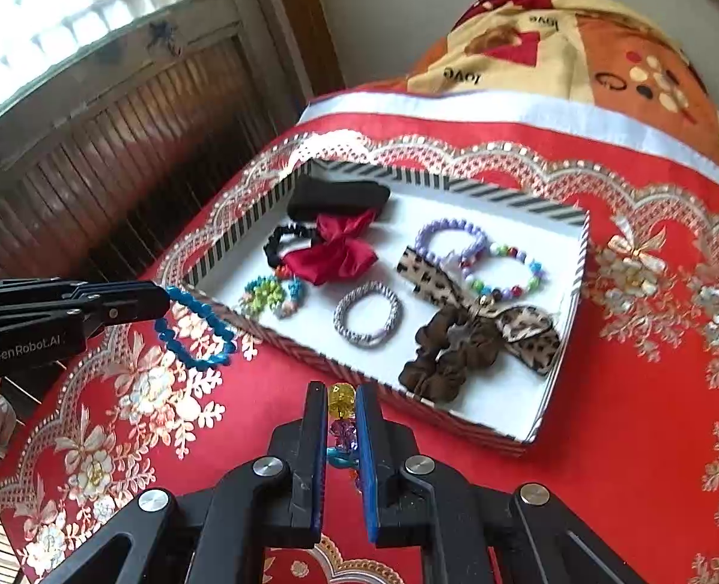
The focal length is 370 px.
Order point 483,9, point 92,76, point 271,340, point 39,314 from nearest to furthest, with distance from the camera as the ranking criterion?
1. point 39,314
2. point 271,340
3. point 92,76
4. point 483,9

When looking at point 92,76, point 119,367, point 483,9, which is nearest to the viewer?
point 119,367

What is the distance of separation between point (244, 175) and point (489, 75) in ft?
1.254

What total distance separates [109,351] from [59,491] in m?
0.171

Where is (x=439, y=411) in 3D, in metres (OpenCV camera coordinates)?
(0.048, 0.071, 0.209)

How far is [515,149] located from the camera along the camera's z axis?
369mm

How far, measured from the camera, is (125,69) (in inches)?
15.67

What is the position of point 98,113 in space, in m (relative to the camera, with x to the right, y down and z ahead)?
(-0.370, -0.262, 0.389)

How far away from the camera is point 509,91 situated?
394mm

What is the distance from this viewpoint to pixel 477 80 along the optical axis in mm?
427

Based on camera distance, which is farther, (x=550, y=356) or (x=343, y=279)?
(x=343, y=279)

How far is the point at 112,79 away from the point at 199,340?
1.379ft

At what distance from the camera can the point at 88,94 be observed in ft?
1.189

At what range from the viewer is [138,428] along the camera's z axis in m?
0.271

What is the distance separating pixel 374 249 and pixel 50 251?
17.68 inches

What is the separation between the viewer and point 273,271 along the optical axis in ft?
1.196

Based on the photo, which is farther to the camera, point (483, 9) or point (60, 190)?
point (483, 9)

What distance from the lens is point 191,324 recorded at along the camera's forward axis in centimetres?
34.3

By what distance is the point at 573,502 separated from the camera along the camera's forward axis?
17.7 cm

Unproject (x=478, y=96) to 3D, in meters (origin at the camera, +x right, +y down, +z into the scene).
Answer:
(0.156, -0.250, 0.411)

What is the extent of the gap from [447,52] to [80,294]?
614 mm

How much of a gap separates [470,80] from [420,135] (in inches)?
4.87

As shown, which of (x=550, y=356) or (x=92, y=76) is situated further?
(x=92, y=76)
